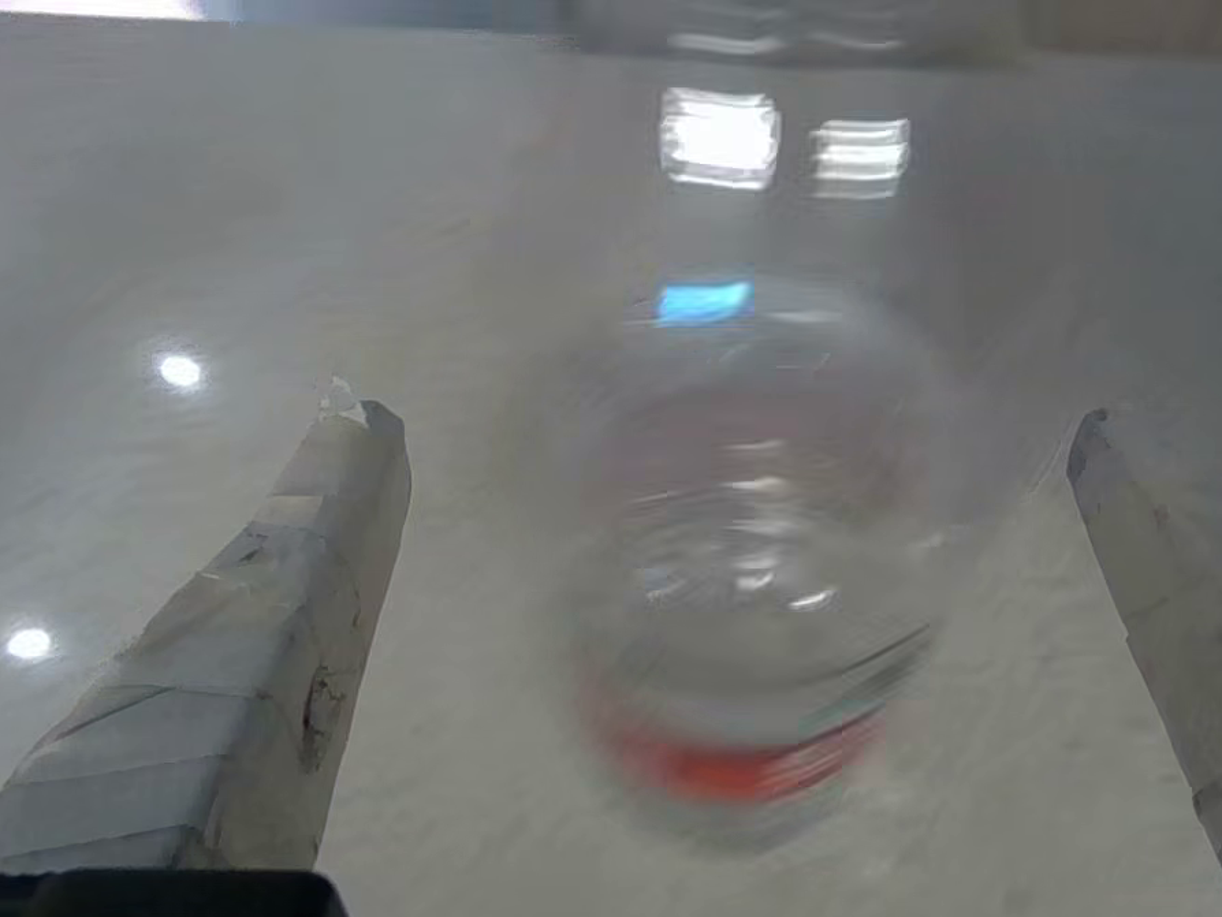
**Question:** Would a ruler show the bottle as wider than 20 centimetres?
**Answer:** No.

